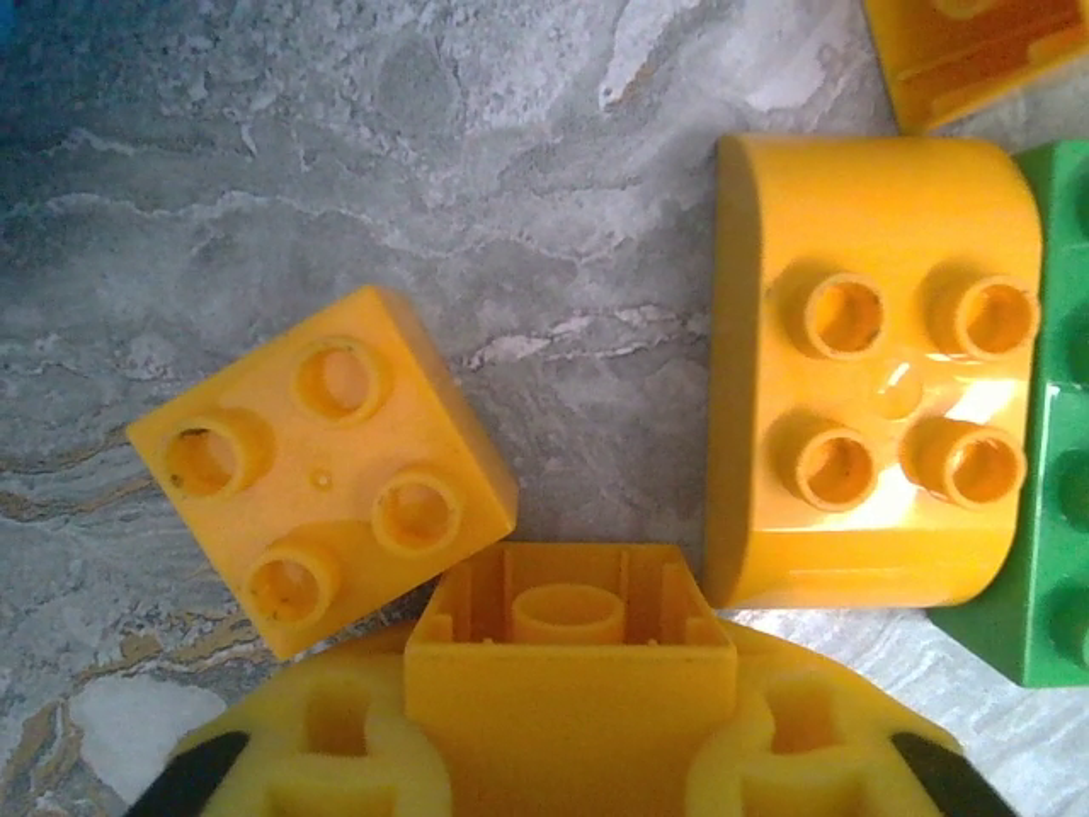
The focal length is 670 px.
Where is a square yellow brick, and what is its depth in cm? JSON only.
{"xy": [325, 468], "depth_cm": 7.3}
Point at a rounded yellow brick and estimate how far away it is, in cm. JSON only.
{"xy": [877, 443], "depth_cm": 7.4}
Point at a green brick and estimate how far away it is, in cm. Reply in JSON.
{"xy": [1042, 513], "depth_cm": 7.7}
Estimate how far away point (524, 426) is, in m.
0.09
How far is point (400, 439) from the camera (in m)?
0.07
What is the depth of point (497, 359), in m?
0.09
